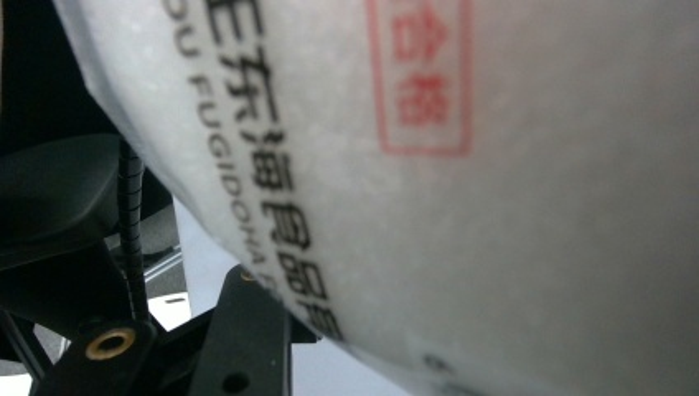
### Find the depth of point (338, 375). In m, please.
0.170

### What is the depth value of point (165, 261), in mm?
1212

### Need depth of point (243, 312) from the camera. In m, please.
0.077

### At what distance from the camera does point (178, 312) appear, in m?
0.972

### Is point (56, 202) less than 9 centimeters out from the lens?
No

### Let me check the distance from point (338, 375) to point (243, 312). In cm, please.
11.2

